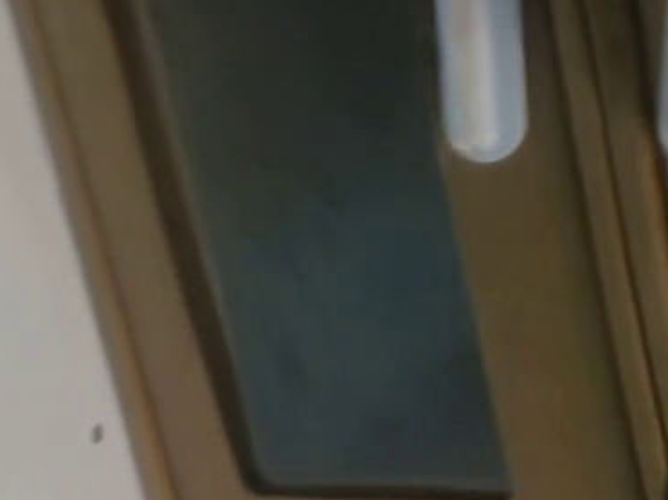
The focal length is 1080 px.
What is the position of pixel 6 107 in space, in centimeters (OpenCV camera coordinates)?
(-8.2, -3.6, 27.4)

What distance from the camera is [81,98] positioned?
267 millimetres

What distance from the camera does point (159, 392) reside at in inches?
11.10

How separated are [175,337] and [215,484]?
1.56 inches

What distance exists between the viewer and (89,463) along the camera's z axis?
282 millimetres

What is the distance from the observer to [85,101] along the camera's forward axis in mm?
267

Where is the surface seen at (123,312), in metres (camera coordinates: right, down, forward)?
(-0.054, 0.016, 0.281)

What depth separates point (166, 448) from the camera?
0.287m

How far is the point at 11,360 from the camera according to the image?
267mm

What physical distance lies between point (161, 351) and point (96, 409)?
0.026 meters

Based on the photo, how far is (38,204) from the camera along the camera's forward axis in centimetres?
27.9

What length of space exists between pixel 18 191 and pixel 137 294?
1.53 inches

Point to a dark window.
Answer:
(312, 173)

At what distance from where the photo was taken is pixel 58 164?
0.281 metres
